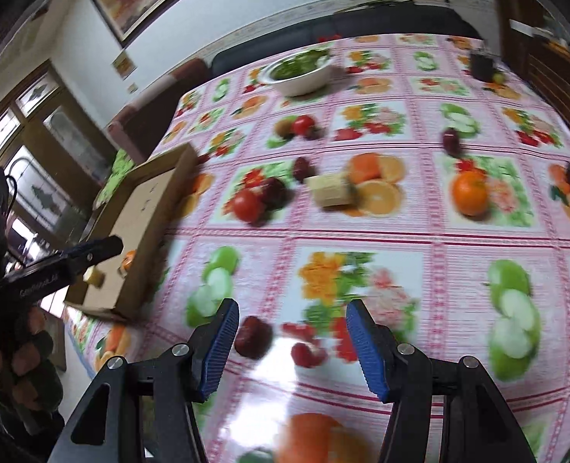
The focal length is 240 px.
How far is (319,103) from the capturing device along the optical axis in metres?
0.343

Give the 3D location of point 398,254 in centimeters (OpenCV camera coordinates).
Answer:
(8.3, 1.6, 15.9)

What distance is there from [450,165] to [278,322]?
21.5 centimetres

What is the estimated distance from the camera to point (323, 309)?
156mm

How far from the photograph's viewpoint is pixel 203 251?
0.790ft

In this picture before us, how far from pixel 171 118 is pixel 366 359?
174.4cm

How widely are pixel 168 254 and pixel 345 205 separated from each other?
0.209 metres

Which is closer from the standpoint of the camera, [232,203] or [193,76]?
[232,203]

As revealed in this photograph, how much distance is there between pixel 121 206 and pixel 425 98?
0.577m

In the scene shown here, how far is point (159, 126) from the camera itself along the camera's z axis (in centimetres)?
129.8

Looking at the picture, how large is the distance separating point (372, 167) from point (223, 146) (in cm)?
26.0

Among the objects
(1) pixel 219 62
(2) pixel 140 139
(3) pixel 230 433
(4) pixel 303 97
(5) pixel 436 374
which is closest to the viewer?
(5) pixel 436 374

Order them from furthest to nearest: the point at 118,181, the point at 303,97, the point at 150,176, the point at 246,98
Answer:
the point at 118,181 > the point at 246,98 > the point at 150,176 > the point at 303,97

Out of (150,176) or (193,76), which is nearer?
(150,176)

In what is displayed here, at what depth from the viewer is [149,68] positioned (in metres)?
1.636

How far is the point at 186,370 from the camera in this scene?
2.56 inches

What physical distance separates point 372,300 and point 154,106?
165.6cm

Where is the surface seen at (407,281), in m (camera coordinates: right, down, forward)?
(0.084, 0.033, 0.144)

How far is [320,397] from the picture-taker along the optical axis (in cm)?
11.9

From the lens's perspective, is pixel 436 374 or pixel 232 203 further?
pixel 232 203

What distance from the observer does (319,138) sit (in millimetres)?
284

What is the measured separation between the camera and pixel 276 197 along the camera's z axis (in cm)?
22.8

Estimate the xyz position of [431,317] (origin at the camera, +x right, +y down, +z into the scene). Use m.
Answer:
(0.093, 0.054, 0.122)
